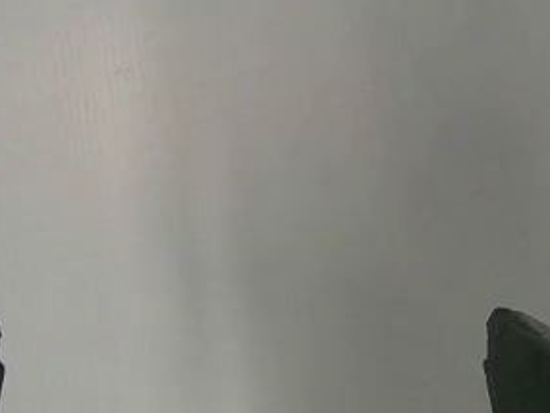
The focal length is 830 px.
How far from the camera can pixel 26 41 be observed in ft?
0.99

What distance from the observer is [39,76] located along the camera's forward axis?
300 millimetres

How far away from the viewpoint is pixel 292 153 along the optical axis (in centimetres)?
25.8

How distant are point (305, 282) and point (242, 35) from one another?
0.265 feet

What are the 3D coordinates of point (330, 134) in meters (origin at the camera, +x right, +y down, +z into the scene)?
(0.016, -0.022, 0.253)

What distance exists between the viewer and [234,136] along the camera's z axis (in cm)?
26.7

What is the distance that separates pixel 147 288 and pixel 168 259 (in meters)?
0.01

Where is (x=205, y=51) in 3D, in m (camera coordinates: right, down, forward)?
(-0.023, -0.050, 0.271)

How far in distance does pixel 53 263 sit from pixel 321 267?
0.10 meters

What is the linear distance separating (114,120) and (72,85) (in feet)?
0.07

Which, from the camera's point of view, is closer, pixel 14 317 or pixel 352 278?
pixel 352 278

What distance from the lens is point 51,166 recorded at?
298 millimetres

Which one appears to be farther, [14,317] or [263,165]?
[14,317]

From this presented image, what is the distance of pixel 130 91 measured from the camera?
284 mm

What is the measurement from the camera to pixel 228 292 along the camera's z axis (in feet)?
0.88

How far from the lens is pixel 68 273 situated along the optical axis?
0.29 m

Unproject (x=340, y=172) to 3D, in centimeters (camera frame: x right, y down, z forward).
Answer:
(1.9, -1.0, 25.1)

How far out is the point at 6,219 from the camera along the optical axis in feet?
1.01

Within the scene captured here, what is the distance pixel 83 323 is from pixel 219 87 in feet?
0.32
